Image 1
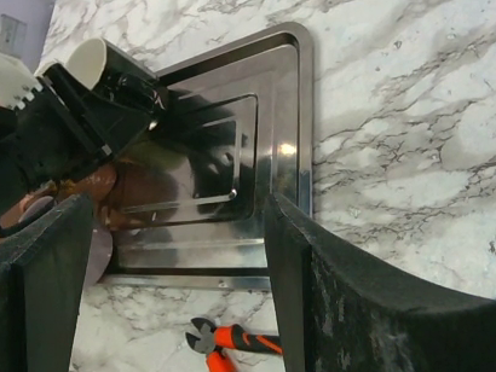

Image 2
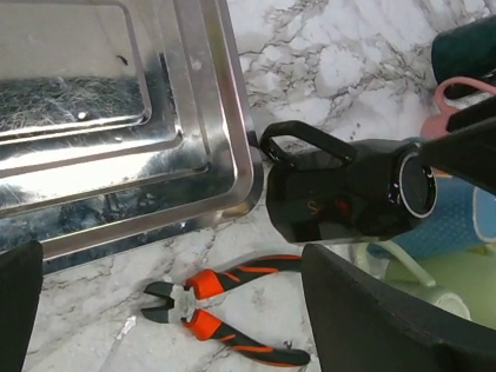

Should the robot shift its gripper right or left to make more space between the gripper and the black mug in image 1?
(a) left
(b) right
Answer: b
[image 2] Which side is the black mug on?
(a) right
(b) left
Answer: a
